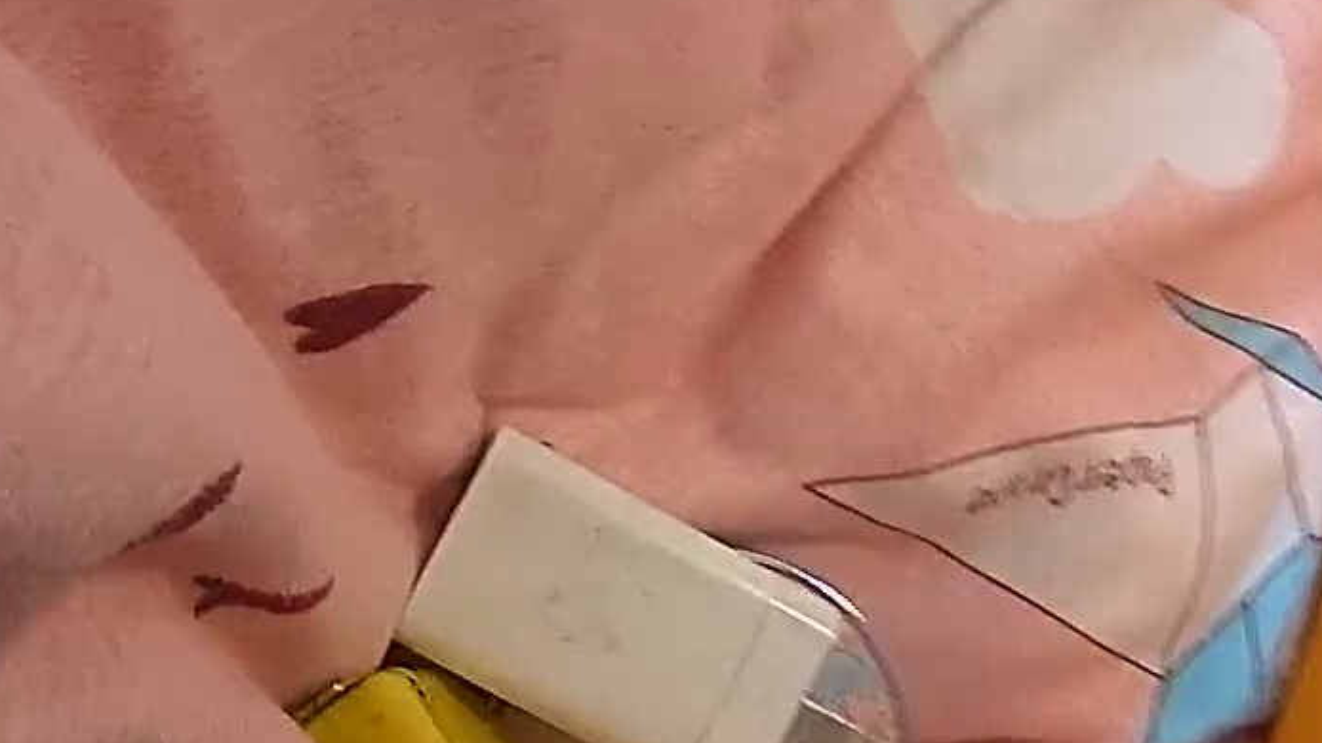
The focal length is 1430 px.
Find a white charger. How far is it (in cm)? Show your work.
Position in the image: (610, 618)
Edge pixels: (446, 530), (797, 719)
Size in the image = √((797 - 446)² + (719 - 530)²) = 399 px
Actual size ≈ 5.6 cm
Distance from the camera = focal length · actual size / size in the image = 1430 · 5.6 / 399 = 20.1 cm
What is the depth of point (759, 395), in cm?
22.5
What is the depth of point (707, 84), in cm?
17.4
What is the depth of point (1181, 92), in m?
0.24
